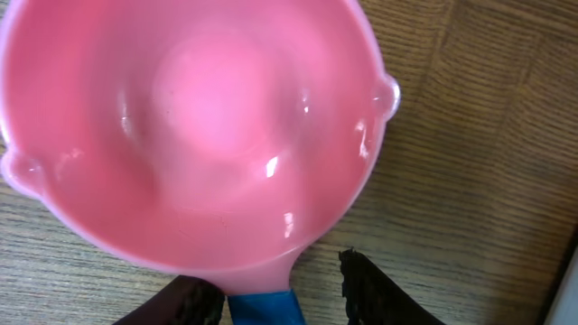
Input: Relative to the gripper, how far over to the left or right is the blue handle at [264, 310]? Reply in plain English.
Output: 0.6 centimetres left or so.
Input: Relative to the gripper, how far over to the left or right is the pink scoop at [190, 126]? Reply in plain English.
Output: 2.8 centimetres left or so.
Input: My camera shows the pink scoop at [190, 126]; should I move up or down in this frame to point straight at it? Reply in plain English.
Output: Go up.
Input: How much more must the gripper move forward for its fingers to be level with the pink scoop at [190, 126]? Reply in plain English.
Output: Still 1.1 centimetres.
